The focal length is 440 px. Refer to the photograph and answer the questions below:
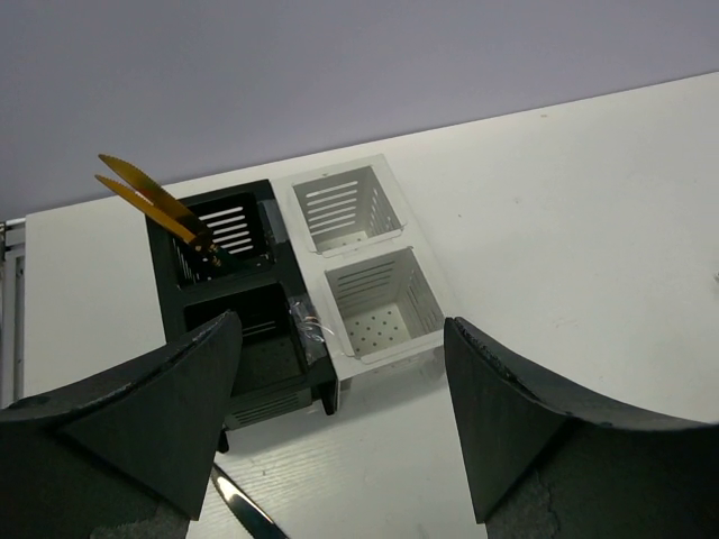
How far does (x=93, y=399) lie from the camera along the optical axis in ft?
0.250

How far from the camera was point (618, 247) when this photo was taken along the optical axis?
0.534m

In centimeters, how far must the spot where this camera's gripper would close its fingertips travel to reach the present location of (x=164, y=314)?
21.8

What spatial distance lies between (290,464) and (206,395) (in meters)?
0.312

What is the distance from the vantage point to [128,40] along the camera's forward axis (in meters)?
0.388

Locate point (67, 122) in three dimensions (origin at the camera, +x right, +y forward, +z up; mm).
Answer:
(-289, 433, 149)

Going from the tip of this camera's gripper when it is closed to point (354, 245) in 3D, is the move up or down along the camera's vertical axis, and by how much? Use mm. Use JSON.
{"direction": "up", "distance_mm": 40}

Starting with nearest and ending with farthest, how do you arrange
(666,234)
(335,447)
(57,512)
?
(57,512), (335,447), (666,234)

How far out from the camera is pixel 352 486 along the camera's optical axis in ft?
1.283

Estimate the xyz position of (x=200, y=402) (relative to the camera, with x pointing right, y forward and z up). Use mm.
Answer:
(-41, 114, -34)

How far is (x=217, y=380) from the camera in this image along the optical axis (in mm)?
127

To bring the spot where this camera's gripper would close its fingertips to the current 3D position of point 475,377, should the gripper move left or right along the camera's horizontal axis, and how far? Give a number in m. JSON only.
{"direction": "right", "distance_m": 0.036}

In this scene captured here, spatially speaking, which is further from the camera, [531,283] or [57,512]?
[531,283]

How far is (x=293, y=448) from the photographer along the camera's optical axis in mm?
403

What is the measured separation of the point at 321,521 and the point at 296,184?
293mm

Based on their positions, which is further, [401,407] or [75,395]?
[401,407]

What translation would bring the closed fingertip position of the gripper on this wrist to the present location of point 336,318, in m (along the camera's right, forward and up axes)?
(-0.010, 0.176, -0.016)

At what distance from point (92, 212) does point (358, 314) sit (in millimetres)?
339

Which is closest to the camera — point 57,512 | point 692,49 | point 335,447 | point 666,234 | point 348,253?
point 57,512

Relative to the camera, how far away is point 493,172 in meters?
0.579

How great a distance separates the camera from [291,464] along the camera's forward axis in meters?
0.396

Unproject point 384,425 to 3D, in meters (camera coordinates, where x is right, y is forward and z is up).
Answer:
(0.026, 0.418, -0.146)

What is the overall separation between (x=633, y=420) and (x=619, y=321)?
49.1cm

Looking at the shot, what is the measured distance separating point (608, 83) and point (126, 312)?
2.383 feet

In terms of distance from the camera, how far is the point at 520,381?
0.296ft

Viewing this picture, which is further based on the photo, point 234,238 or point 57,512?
point 234,238

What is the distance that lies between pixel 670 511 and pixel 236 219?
389mm
